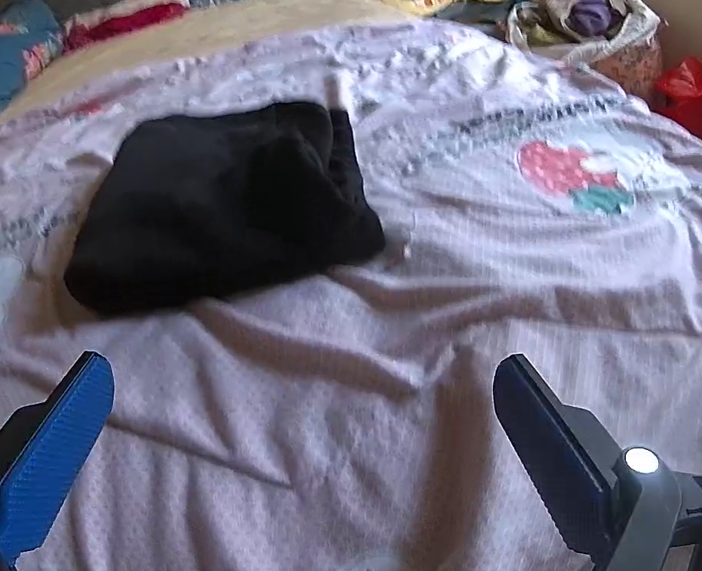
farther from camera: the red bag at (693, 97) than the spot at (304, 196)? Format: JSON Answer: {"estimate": true}
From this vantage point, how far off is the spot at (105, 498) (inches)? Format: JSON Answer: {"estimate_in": 7.5}
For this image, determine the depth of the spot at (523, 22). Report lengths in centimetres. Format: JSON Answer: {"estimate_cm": 136.9}
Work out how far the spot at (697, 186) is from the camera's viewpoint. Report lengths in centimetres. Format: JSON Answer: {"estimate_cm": 32.2}
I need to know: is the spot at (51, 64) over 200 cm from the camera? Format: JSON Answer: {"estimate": false}
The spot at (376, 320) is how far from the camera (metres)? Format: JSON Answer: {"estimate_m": 0.263}
